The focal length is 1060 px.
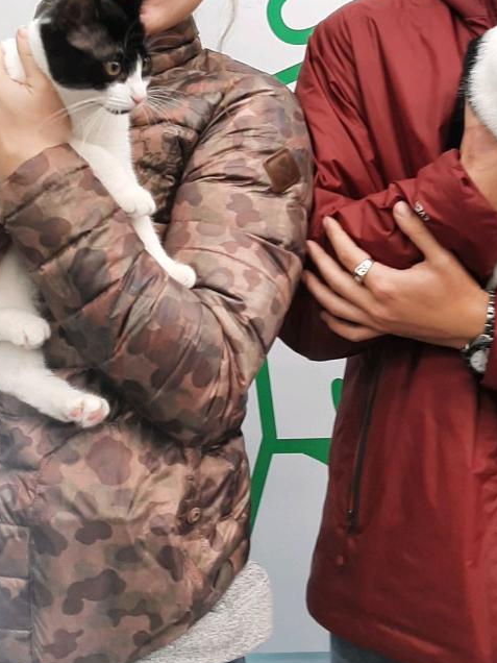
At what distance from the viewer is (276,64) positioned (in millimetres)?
1735

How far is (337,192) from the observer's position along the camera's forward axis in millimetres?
1220

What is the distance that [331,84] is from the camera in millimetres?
1247

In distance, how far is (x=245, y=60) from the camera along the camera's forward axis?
1.74 metres

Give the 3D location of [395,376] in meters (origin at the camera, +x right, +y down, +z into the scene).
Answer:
(0.17, 0.05, 1.26)

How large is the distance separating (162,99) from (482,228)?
378mm

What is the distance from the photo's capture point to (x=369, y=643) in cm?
131

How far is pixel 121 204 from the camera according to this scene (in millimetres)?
1113

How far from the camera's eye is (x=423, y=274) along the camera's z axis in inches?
44.8

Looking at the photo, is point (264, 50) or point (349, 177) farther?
point (264, 50)

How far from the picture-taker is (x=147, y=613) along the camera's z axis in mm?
1164

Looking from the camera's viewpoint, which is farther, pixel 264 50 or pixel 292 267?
pixel 264 50

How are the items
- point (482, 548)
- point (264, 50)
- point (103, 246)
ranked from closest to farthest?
point (103, 246)
point (482, 548)
point (264, 50)

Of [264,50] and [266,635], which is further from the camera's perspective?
[264,50]

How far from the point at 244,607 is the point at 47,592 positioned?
8.7 inches

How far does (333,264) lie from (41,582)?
1.47ft

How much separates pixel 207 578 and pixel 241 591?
8cm

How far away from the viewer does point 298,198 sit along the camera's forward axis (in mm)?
1151

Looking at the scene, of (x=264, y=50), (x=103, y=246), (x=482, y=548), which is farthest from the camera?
(x=264, y=50)

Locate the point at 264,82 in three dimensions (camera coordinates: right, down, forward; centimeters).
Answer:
(2, -28, 118)

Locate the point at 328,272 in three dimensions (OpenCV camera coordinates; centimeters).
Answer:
(9, -7, 118)

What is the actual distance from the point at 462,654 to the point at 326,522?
0.75 feet

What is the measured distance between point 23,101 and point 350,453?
578 mm
